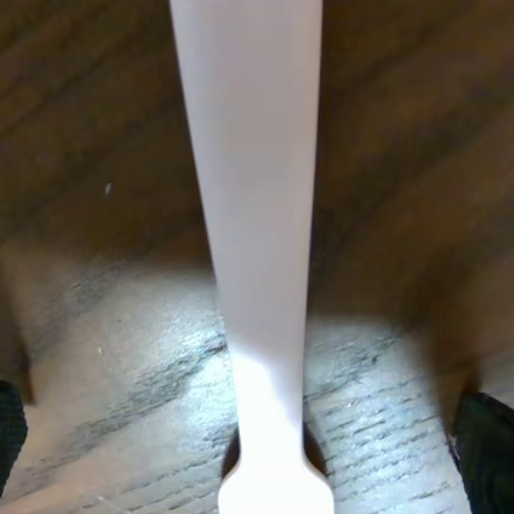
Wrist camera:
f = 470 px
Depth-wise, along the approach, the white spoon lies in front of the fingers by 0.7 cm.
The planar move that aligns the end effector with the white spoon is 0.2 cm to the right and 7.2 cm up.
